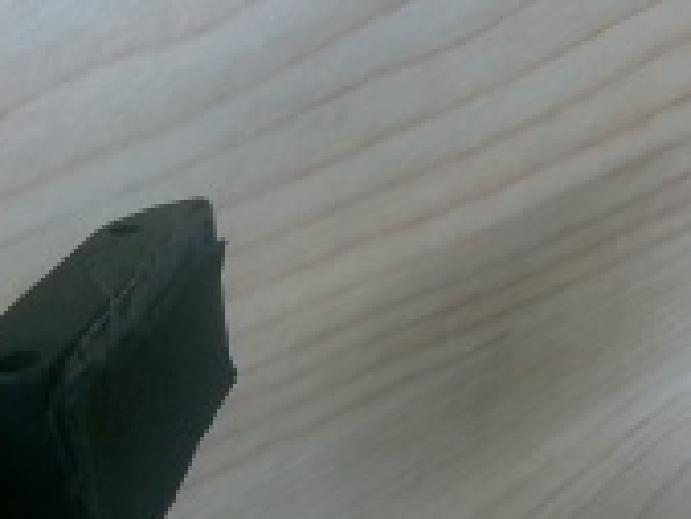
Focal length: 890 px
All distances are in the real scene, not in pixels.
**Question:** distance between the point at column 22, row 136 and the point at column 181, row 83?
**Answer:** Approx. 2.8 cm.

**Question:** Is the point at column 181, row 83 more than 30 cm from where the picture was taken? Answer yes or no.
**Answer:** No.

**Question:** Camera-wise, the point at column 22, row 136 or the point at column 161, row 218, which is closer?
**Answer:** The point at column 161, row 218.

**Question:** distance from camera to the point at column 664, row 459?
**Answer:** Approx. 14.1 cm.

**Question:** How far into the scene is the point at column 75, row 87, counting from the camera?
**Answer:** Approx. 15.5 cm.

